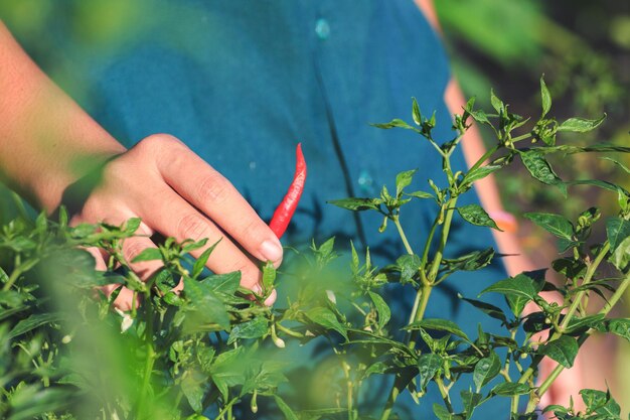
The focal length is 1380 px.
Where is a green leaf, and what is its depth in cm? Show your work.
Position in the image: (439, 326)
Endpoints: (405, 326), (467, 335)
Apparent span = sqrt((467 - 405)**2 + (335 - 326)**2) = 63 px
Actual span ~ 3.5 cm
Depth = focal length * actual span / apparent span = 1380 * 3.5 / 63 = 76.7 cm
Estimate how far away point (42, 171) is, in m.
0.955
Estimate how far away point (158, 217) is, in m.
0.882
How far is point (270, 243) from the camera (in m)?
0.866
